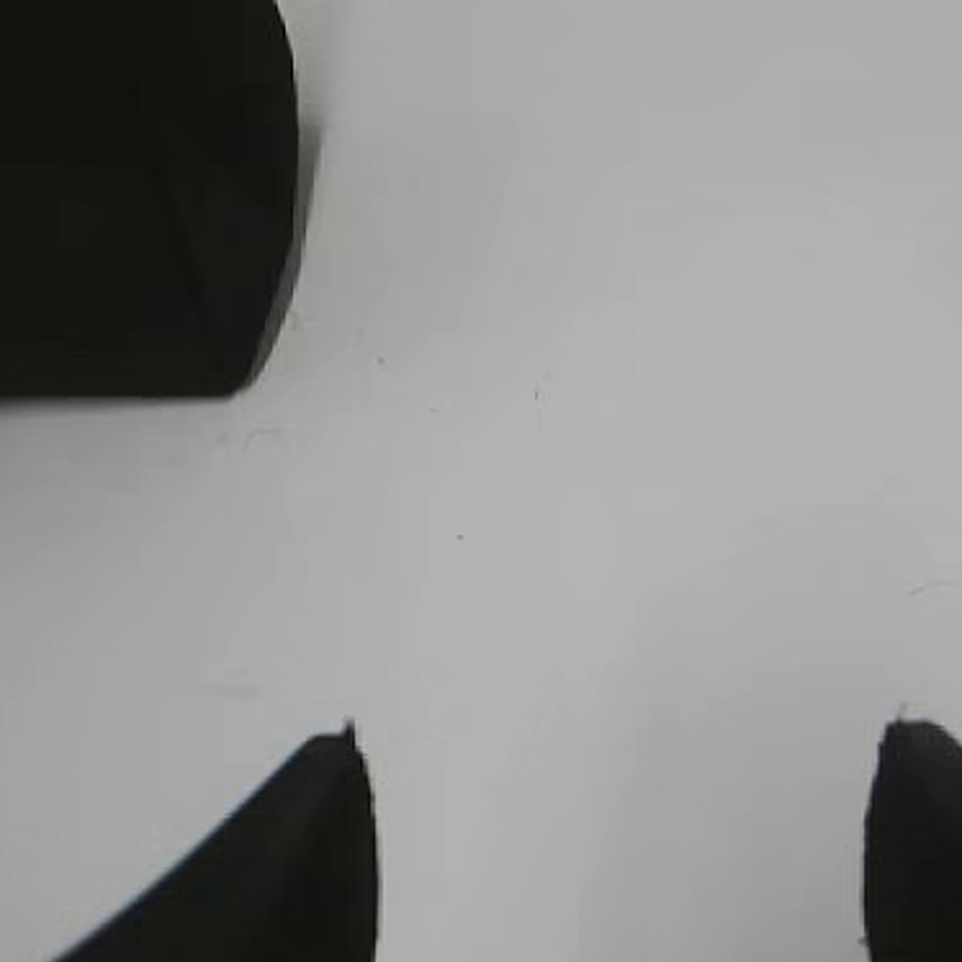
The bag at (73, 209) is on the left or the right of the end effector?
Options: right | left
left
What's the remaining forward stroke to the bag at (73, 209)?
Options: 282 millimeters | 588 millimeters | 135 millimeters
282 millimeters
